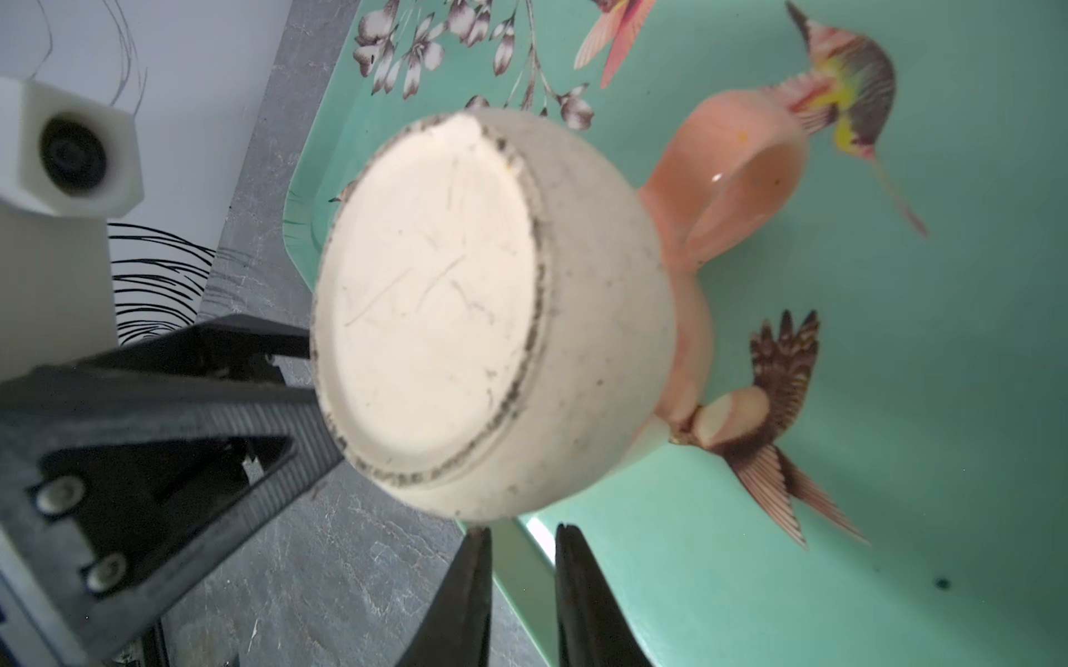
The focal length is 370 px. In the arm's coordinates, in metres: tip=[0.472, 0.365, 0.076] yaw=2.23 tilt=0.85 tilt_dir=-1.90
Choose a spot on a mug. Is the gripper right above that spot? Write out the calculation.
Mug: pixel (513, 320)
Spot straight below the gripper: (605, 504)
Offset right in the image: about 0.028 m (measured in the arm's xy plane; from this camera angle, the point appears left of the landing spot)
Offset up in the image: about 0.041 m
Image right, in the arm's axes = (cos(yaw), sin(yaw)) = (cos(2.23), sin(2.23)) = (-0.612, 0.790)
Image up, in the arm's axes = (-sin(yaw), cos(yaw)) = (-0.790, -0.612)
Move = offset right * image right + offset up * image up = 0.028 * (-0.612, 0.790) + 0.041 * (-0.790, -0.612) = (-0.050, -0.003) m
New position = tip + move = (0.472, 0.365) + (-0.050, -0.003) = (0.422, 0.362) m
Distance to move = sqrt((-0.050)^2 + (-0.003)^2) = 0.050 m
Lined up (within 0.02 m)? 0.050 >= 0.02, so no
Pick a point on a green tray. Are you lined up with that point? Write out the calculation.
Green tray: pixel (929, 432)
Spot straight below the gripper: (605, 504)
Offset right in the image: about 0.091 m
Offset up in the image: about 0.027 m
Image right, in the arm's axes = (cos(yaw), sin(yaw)) = (cos(2.23), sin(2.23)) = (-0.612, 0.790)
Image up, in the arm's axes = (-sin(yaw), cos(yaw)) = (-0.790, -0.612)
Move = offset right * image right + offset up * image up = 0.091 * (-0.612, 0.790) + 0.027 * (-0.790, -0.612) = (-0.077, 0.055) m
New position = tip + move = (0.472, 0.365) + (-0.077, 0.055) = (0.395, 0.420) m
Distance to move = sqrt((-0.077)^2 + 0.055^2) = 0.095 m
Lined up (within 0.02 m)? 0.095 >= 0.02, so no
